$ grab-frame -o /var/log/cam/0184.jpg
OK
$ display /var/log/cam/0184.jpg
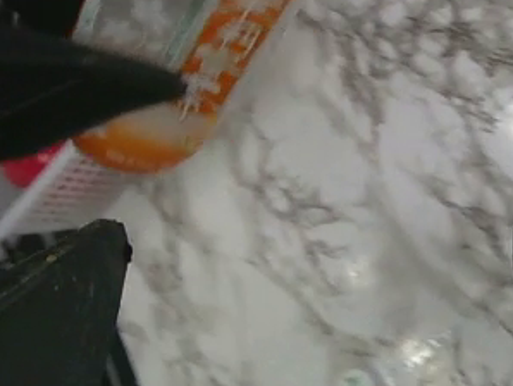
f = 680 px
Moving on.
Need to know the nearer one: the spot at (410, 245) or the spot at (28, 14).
the spot at (28, 14)
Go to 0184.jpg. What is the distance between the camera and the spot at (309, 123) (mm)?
545 millimeters
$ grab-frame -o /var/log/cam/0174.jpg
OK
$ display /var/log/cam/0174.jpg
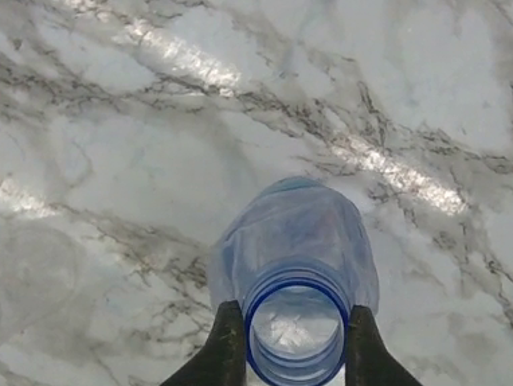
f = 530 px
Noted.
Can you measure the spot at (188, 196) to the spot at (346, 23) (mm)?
148 millimeters
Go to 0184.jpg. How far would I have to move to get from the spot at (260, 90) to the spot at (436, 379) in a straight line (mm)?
286 millimeters
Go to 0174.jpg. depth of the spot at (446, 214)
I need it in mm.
336 millimeters
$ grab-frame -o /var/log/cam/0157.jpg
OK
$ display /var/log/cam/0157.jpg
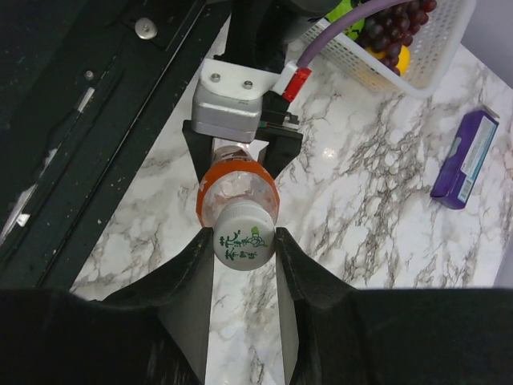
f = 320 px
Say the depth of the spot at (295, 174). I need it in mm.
508 millimeters
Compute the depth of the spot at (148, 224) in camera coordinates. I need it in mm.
440 millimeters
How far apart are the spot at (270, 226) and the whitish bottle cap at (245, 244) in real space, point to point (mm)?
14 millimeters
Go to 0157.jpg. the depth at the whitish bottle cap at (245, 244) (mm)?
139 millimeters
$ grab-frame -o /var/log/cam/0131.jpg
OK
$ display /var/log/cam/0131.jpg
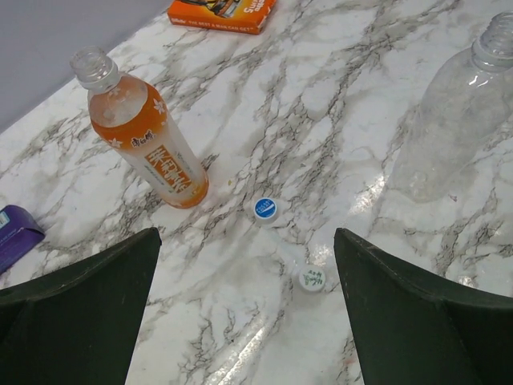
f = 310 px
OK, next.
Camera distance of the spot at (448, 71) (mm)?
239 millimeters
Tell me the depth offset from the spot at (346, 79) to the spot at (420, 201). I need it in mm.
-93 millimeters
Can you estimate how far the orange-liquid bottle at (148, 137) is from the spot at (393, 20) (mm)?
451 millimeters
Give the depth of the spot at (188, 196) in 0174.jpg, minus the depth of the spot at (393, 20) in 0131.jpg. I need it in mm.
-148 millimeters
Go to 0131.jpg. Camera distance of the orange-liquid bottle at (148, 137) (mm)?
272 millimeters
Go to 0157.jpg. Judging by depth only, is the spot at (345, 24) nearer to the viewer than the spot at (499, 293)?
nope
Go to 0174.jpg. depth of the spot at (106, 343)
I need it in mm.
364 millimeters
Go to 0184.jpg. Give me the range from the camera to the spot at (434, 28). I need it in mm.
492 millimeters
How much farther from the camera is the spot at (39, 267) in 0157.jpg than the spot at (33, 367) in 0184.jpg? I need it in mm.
289 millimeters
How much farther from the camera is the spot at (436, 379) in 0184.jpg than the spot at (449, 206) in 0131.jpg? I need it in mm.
65 millimeters
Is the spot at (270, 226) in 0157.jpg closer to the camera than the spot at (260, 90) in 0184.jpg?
yep
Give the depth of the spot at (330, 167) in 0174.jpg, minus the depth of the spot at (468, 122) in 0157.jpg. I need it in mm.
-257 millimeters
